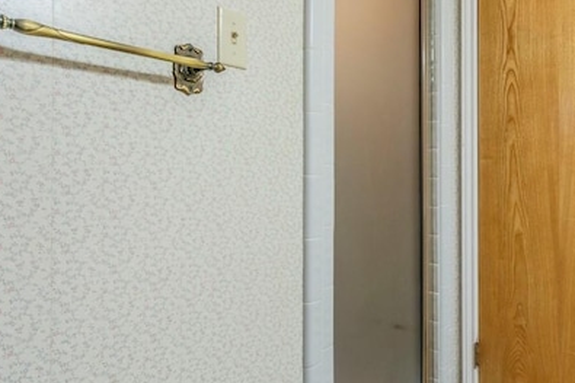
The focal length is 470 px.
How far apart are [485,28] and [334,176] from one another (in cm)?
97

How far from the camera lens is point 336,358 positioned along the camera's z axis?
1272mm

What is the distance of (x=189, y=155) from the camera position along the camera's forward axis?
871 mm

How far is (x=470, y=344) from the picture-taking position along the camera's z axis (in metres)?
1.71

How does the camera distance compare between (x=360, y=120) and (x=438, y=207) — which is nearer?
(x=360, y=120)

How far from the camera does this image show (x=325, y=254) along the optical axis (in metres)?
1.14

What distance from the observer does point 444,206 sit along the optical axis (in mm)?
1665

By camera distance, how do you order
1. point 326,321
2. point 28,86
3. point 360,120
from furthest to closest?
point 360,120 → point 326,321 → point 28,86

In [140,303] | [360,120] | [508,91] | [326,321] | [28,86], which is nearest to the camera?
[28,86]

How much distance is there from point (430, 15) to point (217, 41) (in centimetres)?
106

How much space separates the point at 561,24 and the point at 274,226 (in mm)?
1257

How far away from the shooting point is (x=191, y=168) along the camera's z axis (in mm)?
872

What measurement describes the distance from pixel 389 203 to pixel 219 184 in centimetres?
74

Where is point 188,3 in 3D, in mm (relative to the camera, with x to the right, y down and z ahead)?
(-172, -335, 870)

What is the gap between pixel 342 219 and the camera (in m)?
1.29

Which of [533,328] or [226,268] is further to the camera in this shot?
[533,328]

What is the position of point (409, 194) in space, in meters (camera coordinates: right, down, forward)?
(0.43, 0.01, 1.61)

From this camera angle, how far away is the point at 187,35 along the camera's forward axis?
0.87 meters

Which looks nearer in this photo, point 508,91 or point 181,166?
point 181,166

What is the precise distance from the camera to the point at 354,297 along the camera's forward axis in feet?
4.39

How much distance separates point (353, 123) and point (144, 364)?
821 mm

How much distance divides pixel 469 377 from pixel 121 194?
1516 mm

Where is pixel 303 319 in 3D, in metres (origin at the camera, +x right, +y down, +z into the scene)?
(0.04, 0.30, 1.10)
